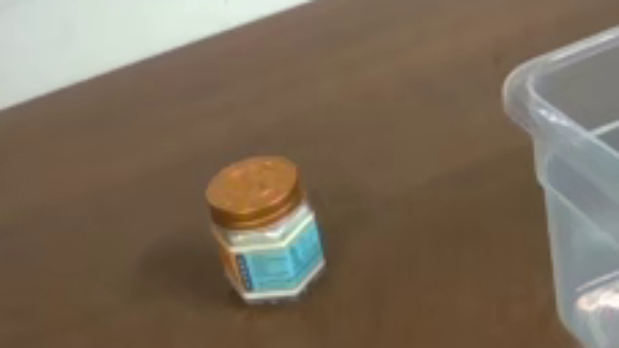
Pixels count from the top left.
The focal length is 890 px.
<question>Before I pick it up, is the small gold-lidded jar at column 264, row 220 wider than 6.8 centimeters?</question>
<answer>no</answer>
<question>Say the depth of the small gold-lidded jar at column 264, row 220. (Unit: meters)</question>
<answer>Around 0.360 meters.</answer>
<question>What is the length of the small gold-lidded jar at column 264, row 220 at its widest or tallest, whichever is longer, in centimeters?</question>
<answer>close to 6.1 centimeters</answer>
